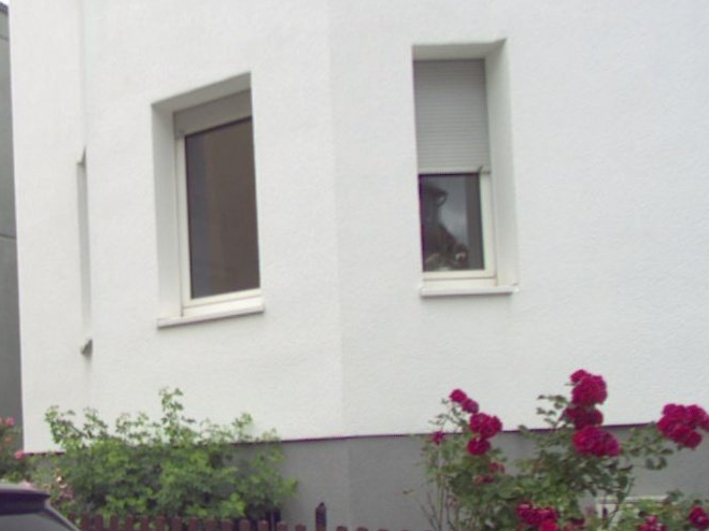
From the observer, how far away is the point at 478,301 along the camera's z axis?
23.6 feet

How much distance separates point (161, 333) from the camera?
7.63m

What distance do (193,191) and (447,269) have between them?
193 centimetres

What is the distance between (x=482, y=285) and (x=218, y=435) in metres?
1.98

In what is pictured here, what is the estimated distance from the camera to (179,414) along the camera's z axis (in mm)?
7481

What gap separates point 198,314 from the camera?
7.85 m

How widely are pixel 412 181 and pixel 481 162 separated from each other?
708 millimetres

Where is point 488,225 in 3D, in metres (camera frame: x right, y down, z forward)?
(0.84, -0.24, 7.66)

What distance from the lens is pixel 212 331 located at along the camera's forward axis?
7.41 meters

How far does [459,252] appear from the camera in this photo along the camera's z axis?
772 cm

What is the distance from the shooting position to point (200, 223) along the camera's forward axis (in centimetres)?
807

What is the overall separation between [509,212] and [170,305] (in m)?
2.34

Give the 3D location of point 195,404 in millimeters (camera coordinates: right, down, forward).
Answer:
(-1081, 918, 7409)

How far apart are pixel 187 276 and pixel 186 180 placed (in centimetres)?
71

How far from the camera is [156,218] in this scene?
25.5 ft

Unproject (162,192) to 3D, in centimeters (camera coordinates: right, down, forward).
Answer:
(-137, -53, 786)

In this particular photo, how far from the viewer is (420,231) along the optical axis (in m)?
7.15

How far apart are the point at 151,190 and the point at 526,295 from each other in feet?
8.69
